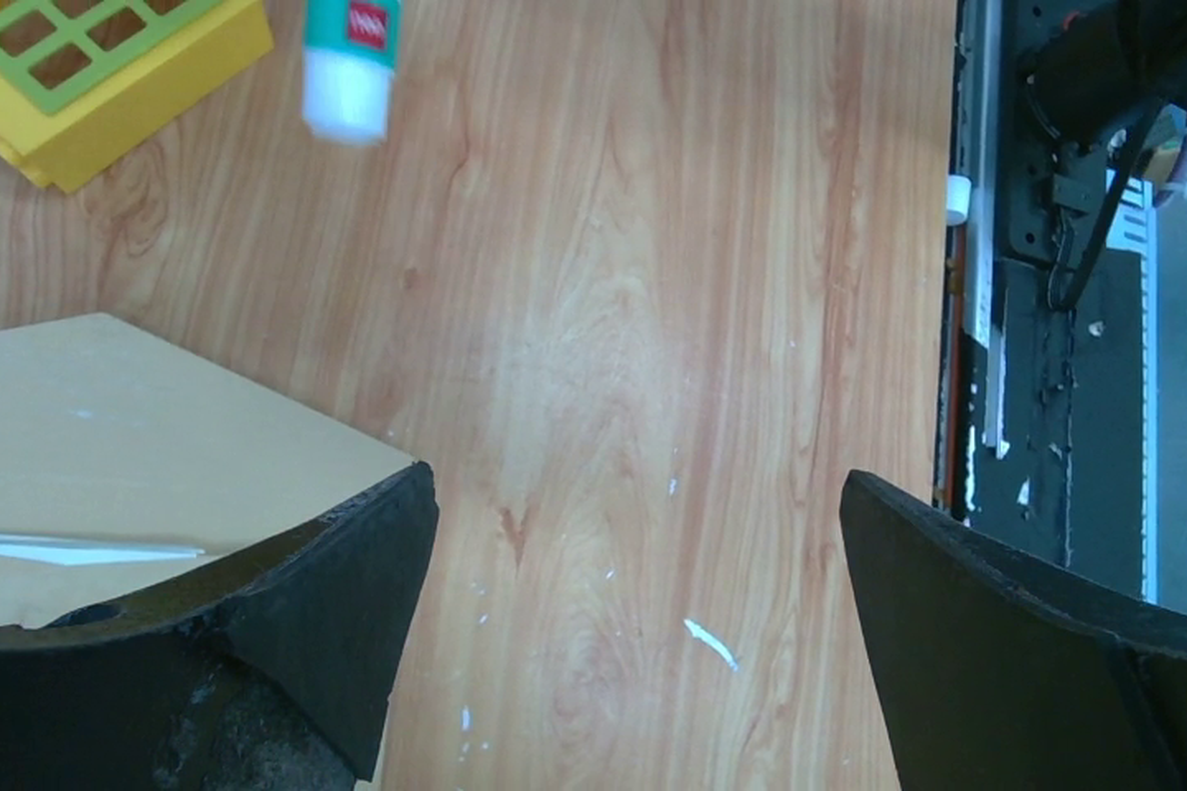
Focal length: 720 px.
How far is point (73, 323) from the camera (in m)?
0.24
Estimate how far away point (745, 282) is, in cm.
33.8
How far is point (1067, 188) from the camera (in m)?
0.39
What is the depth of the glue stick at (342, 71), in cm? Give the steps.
Real size: about 1.8 cm
Edges: (306, 70), (393, 73)
Apparent size = sqrt((393 - 306)^2 + (73 - 70)^2) = 87 px
Distance from the camera = focal length * real size / apparent size = 720 * 1.8 / 87 = 14.9 cm
